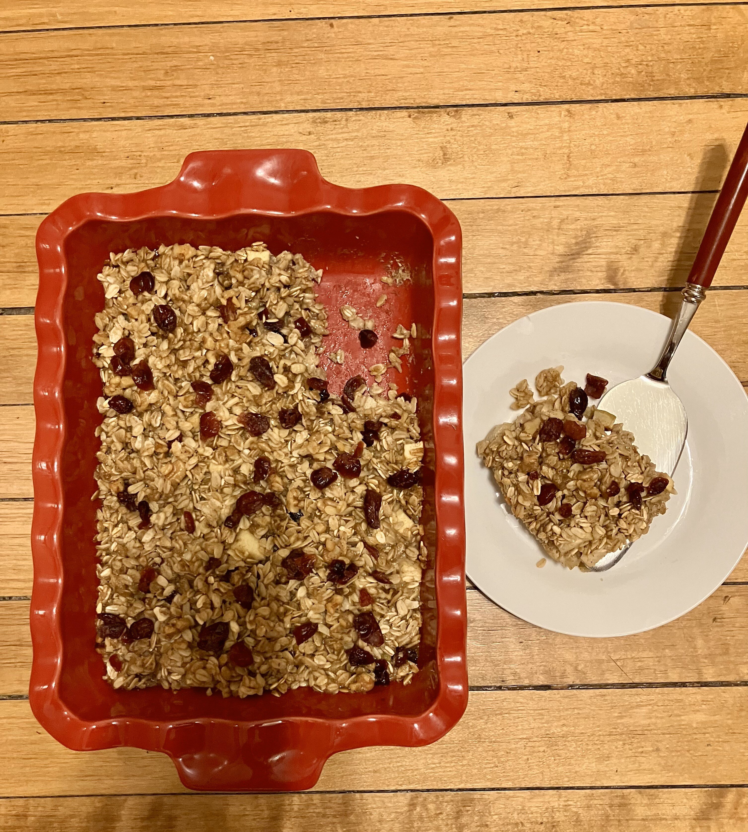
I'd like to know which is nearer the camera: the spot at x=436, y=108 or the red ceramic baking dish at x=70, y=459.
the red ceramic baking dish at x=70, y=459

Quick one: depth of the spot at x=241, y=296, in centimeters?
49.5 cm

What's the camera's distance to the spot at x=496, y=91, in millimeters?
544 mm

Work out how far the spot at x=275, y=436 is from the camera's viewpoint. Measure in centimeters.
49.4 cm

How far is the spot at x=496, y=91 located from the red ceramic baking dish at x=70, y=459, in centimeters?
36.2 cm

